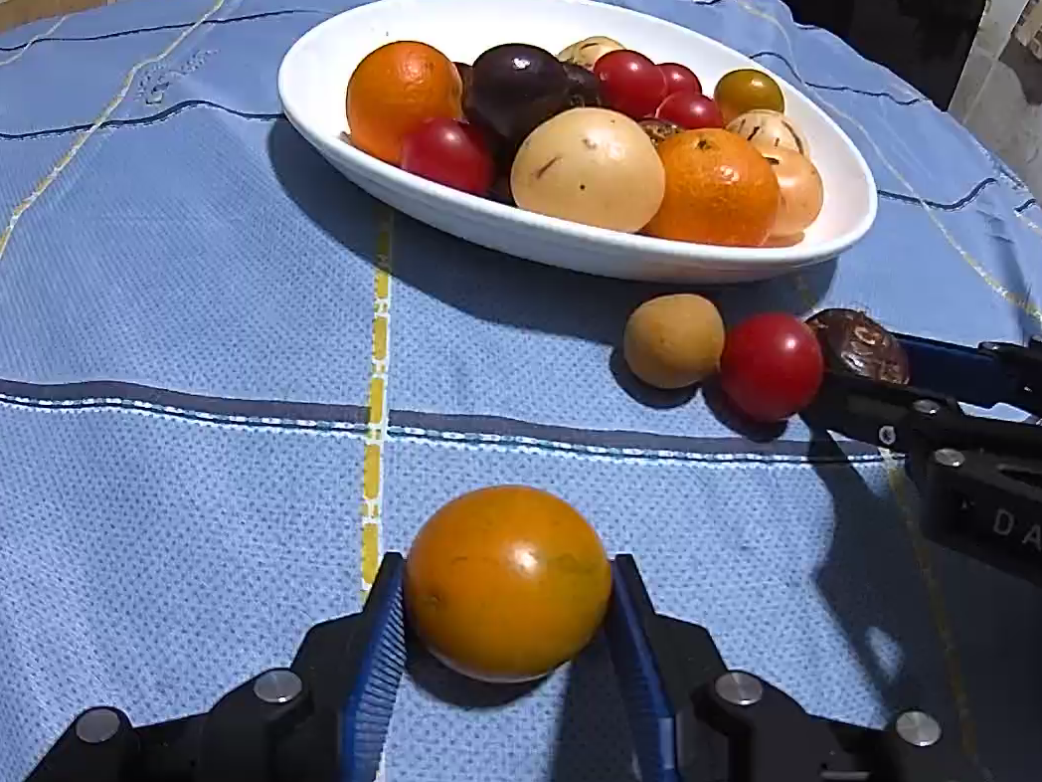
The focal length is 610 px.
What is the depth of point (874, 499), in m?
0.159
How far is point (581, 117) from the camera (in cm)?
15.2
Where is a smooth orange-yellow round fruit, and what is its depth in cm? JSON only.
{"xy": [506, 573], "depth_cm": 9.8}
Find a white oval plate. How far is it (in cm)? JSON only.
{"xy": [462, 25], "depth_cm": 28.0}
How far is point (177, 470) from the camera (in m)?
0.133
